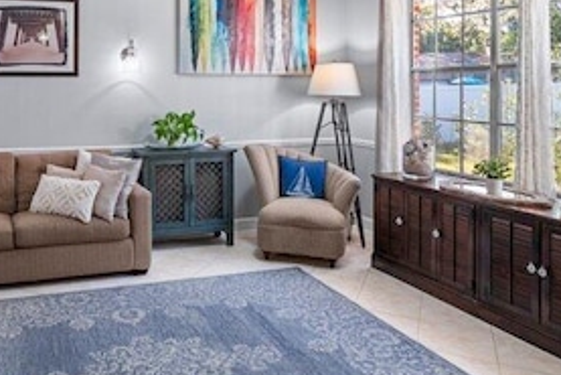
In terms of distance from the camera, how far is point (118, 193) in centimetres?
405

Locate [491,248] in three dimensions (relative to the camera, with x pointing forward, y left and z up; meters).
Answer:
(3.79, -1.22, -0.33)

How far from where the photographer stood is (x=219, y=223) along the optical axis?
16.6 feet

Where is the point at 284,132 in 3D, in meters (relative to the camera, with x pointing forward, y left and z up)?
(5.77, -0.01, 0.58)

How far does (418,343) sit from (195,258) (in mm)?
1907

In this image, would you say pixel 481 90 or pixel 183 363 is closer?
pixel 183 363

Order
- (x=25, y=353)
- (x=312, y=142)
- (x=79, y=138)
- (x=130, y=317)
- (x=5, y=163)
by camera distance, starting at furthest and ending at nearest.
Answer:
(x=312, y=142) > (x=79, y=138) > (x=5, y=163) > (x=130, y=317) > (x=25, y=353)

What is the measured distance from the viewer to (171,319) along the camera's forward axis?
3.46m

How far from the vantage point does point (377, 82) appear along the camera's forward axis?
536cm

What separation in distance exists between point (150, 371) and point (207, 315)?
757 millimetres

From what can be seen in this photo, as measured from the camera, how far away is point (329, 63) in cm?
538

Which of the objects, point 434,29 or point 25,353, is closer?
point 25,353

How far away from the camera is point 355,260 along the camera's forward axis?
4952 mm

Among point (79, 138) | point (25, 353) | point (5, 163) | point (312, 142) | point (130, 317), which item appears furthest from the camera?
point (312, 142)

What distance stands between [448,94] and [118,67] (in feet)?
9.49

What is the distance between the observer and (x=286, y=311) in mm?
3723

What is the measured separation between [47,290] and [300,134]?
3.08 metres

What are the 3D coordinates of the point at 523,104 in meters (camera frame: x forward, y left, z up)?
(4.05, -1.58, 0.60)

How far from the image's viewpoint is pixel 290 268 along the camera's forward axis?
4.54 m

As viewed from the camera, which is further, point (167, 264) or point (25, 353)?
point (167, 264)

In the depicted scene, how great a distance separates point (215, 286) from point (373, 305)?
3.45 ft

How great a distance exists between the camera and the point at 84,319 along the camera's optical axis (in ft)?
11.0

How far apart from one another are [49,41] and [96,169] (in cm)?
132
